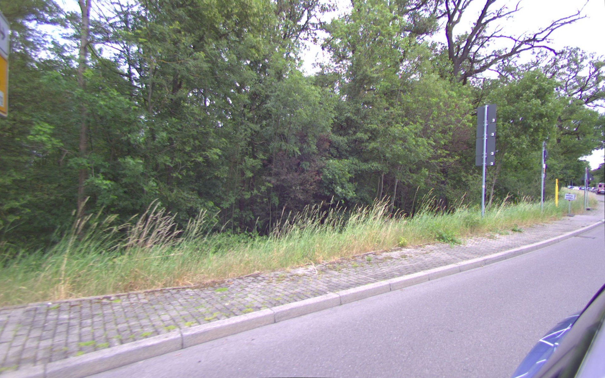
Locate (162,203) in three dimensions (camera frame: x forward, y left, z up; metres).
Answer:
(9.53, 4.13, -0.52)

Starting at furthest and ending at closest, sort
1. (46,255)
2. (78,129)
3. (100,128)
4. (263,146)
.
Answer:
1. (263,146)
2. (100,128)
3. (78,129)
4. (46,255)

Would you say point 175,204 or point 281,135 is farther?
point 281,135

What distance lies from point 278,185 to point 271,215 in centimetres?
130

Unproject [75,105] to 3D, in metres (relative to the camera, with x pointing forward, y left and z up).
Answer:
(7.89, 5.62, 1.93)

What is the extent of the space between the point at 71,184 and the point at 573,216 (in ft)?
71.3

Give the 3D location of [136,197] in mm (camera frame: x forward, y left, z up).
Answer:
(10111, 5243, -387)

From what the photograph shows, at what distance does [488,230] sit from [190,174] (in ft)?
32.2

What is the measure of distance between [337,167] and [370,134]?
9.60 ft

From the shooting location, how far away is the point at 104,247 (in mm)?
9351

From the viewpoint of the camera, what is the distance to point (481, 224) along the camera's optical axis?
9748mm

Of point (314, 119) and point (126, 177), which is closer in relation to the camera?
point (126, 177)

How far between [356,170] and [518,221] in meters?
6.50

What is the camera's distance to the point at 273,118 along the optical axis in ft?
40.6

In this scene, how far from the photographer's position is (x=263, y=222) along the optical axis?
13163 millimetres

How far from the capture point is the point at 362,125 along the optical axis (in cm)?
1512

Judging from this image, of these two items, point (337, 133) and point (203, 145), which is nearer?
point (203, 145)

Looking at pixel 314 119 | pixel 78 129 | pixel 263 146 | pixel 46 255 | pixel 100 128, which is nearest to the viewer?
pixel 46 255

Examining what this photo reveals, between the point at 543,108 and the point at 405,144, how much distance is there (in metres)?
10.2

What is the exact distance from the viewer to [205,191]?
11210 millimetres

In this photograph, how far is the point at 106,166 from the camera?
31.8 feet

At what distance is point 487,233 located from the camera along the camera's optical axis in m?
9.40

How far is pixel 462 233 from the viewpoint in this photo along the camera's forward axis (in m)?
9.12
